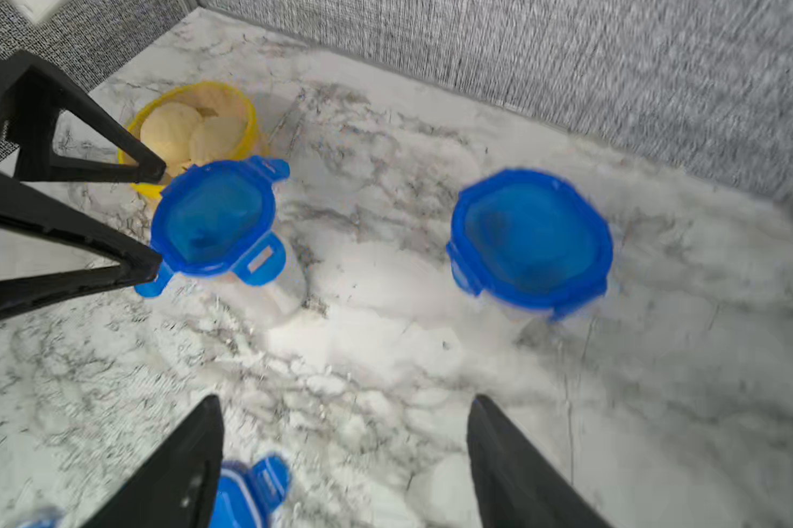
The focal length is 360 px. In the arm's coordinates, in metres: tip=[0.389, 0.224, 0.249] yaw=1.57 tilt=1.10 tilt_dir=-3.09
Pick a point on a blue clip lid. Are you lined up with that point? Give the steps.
Blue clip lid: at (529, 248)
Where the gripper would land if it went straight down: (382, 470)
Gap right in the picture ≈ 0.098 m
Gap up in the picture ≈ 0.097 m
Picture right, in the arm's axes = (cos(yaw), sin(yaw)) = (cos(1.57), sin(1.57)) = (0.001, 1.000)
Picture up, in the arm's axes = (-sin(yaw), cos(yaw)) = (-1.000, 0.001)
Move = gap right × picture right + gap up × picture up = 0.098 × (0.001, 1.000) + 0.097 × (-1.000, 0.001) = (-0.097, 0.098) m
Target = tip + move = (0.389, 0.224) + (-0.097, 0.098) = (0.292, 0.322) m
Length of the move = √((-0.097)² + 0.098²) = 0.138 m
Lined up (within 0.02 m)? 0.138 ≥ 0.02, so no
